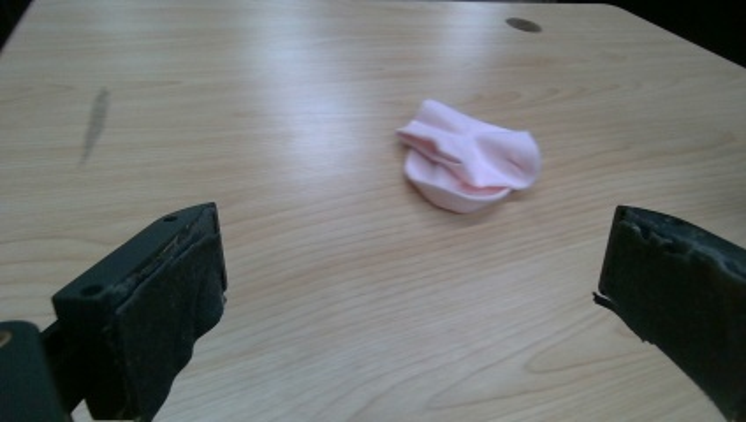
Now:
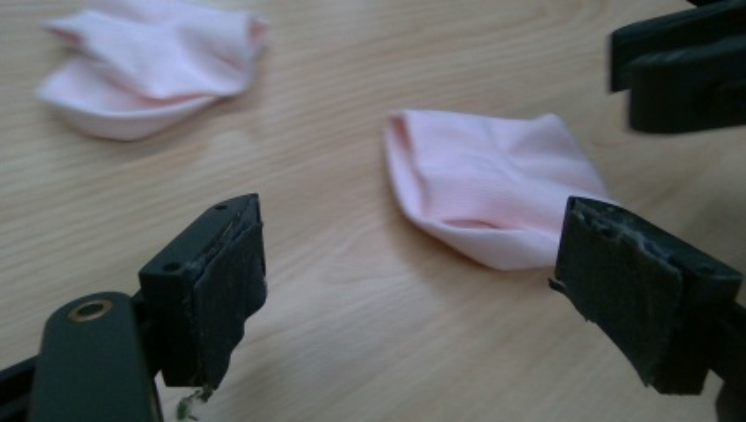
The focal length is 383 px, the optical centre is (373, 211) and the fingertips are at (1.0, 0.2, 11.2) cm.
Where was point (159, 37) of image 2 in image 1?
[466, 144]
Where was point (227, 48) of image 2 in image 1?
[519, 157]
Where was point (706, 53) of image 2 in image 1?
out of view
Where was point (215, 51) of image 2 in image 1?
[510, 158]
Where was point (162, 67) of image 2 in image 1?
[476, 165]
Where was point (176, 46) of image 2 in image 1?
[478, 152]
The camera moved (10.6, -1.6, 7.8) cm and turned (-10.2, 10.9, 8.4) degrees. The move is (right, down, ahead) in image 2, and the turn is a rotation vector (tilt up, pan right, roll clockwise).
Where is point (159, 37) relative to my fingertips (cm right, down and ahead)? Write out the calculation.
In image 1: (466, 144)
Lens distortion: small
With the camera's turn undone = (466, 144) rotated by (10.2, -10.9, -8.4) degrees = (378, 65)
Shift in x = 378 - 159 = 219 px
Pixels from centre = 378 - 373 = 5 px
Depth = (focal length × move right - pixels from centre × move ahead) / shift = (383 × 10.6 - 5 × 7.8) / 219 = (4059.8 - 39) / 219 = 4020.8 / 219 = 18.4 cm
Right of the camera = (x - centre x) × depth / focal length = (159 - 373) × 18.4 / 383 = -10.3 cm
Down from the camera = (y - centre y) × depth / focal length = (37 - 211) × 18.4 / 383 = -8.4 cm
Offset = (right, down, depth) - fingertips = (-10.3, -8.4, 18.4) - (1.0, 0.2, 11.2) = (-11.3, -8.6, 7.2) cm
If I closed now, would that point be between the fingertips? no
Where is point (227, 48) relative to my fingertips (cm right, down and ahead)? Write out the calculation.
In image 1: (519, 157)
Lens distortion: small
With the camera's turn undone = (519, 157) rotated by (10.2, -10.9, -8.4) degrees = (431, 74)
Shift in x = 431 - 227 = 204 px
Pixels from centre = 431 - 373 = 58 px
Depth = (focal length × move right - pixels from centre × move ahead) / shift = (383 × 10.6 - 58 × 7.8) / 204 = (4059.8 - 452.4) / 204 = 3607.4 / 204 = 17.7 cm
Right of the camera = (x - centre x) × depth / focal length = (227 - 373) × 17.7 / 383 = -6.7 cm
Down from the camera = (y - centre y) × depth / focal length = (48 - 211) × 17.7 / 383 = -7.5 cm
Offset = (right, down, depth) - fingertips = (-6.7, -7.5, 17.7) - (1.0, 0.2, 11.2) = (-7.7, -7.7, 6.5) cm
If I closed now, would that point be between the fingertips? no
